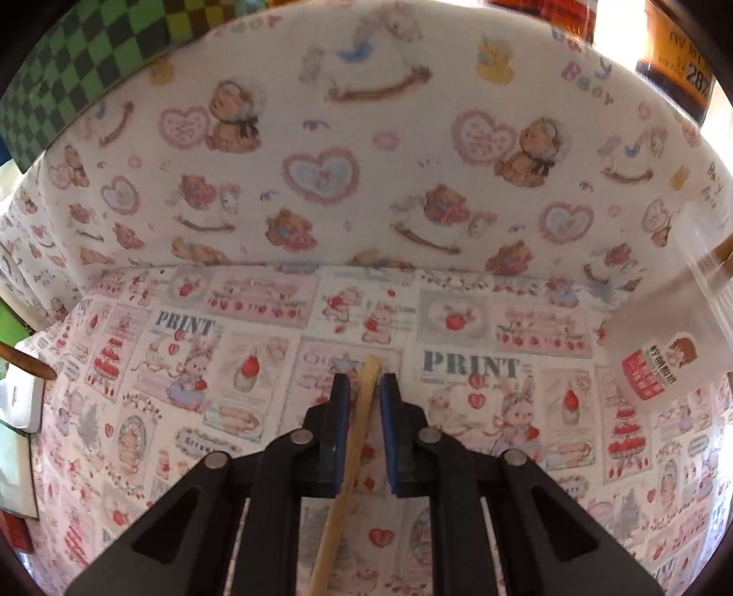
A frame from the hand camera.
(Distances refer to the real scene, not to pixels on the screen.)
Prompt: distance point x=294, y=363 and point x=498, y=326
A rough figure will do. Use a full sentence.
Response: The estimated distance from point x=498, y=326 to point x=294, y=363 is 4 in.

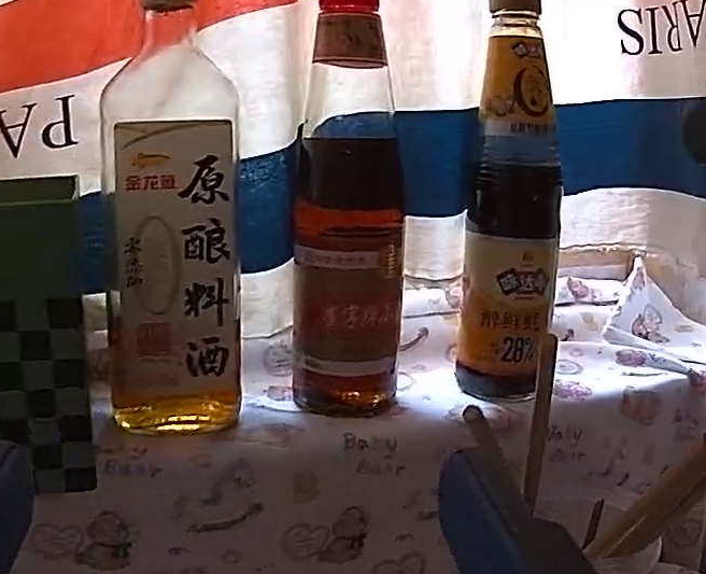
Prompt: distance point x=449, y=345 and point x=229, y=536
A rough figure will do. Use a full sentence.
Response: The estimated distance from point x=229, y=536 to point x=449, y=345 is 9 in.

